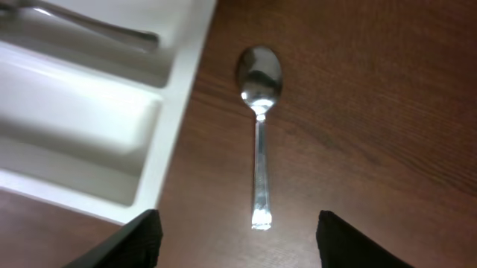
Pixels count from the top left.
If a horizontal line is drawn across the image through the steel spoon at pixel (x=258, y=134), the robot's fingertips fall below it.
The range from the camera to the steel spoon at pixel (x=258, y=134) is 25 cm.
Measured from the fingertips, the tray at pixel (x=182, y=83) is 13 cm away.
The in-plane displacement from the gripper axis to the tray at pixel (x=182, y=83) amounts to 4 cm left and 3 cm up.
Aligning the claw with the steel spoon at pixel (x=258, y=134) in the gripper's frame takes 2 cm right and 3 cm down.
